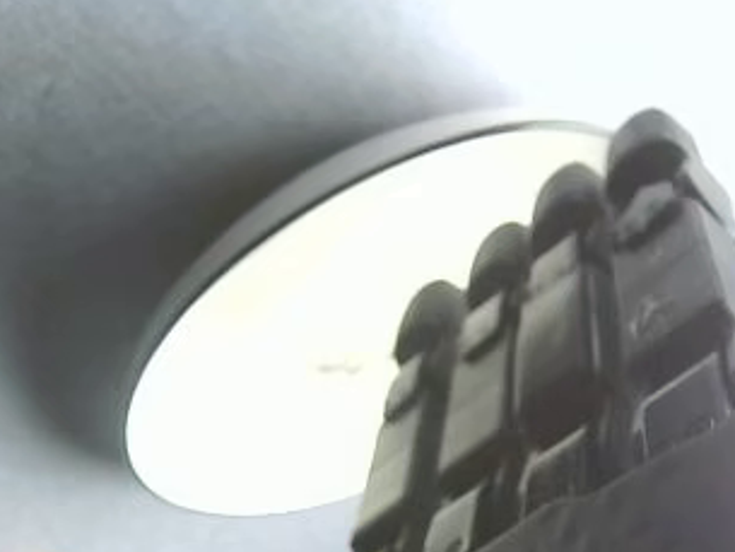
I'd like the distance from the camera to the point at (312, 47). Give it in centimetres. The depth is 18.6 cm.
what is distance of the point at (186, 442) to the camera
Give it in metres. Around 0.240 m.
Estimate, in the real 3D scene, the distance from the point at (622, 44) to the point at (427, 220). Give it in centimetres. The distance is about 7.3 cm.
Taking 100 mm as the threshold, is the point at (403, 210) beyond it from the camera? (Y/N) Y
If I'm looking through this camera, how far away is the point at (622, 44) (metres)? 0.233 m from the camera.
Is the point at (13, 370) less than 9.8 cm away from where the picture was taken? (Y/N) N
